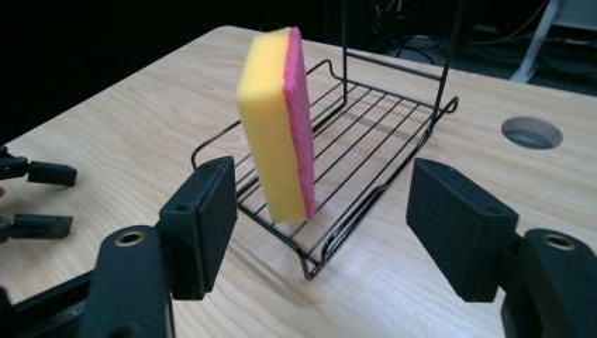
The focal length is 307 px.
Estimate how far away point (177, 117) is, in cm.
40.2
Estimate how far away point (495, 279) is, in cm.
7.2
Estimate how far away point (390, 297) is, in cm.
20.8
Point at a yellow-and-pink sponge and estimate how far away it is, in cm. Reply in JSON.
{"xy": [277, 127], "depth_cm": 15.4}
